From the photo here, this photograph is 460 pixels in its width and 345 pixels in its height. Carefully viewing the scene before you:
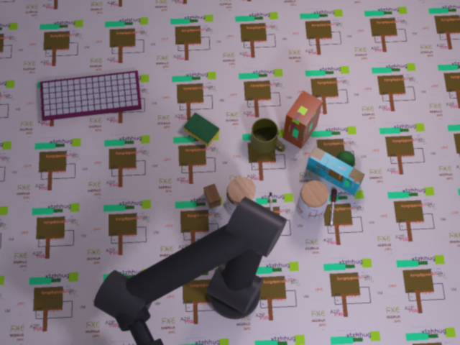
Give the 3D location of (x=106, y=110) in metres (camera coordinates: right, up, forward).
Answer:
(-0.372, 0.188, 2.535)

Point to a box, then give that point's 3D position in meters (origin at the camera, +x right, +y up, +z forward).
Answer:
(335,171), at (0.299, 0.003, 2.381)

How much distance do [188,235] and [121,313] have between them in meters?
0.382

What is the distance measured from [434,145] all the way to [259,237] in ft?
2.559

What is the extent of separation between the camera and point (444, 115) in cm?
254.7

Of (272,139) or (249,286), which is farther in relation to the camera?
(272,139)

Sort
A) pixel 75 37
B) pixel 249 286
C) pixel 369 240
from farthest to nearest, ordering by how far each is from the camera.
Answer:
1. pixel 75 37
2. pixel 369 240
3. pixel 249 286

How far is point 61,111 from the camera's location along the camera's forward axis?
253.0cm

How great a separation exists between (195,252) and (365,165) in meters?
0.683

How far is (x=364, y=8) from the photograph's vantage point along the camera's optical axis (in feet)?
8.822

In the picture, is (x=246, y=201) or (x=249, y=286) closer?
(x=246, y=201)

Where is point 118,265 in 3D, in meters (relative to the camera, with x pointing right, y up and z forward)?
(-0.315, -0.263, 2.368)

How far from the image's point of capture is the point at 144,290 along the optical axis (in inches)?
82.26

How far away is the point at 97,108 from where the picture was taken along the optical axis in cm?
253.4

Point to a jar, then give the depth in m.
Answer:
[313,200], 2.309 m

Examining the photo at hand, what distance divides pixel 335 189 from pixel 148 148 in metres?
0.566

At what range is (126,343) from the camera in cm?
228.5

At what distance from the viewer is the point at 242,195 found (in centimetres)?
230.1

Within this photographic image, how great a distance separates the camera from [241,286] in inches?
85.71
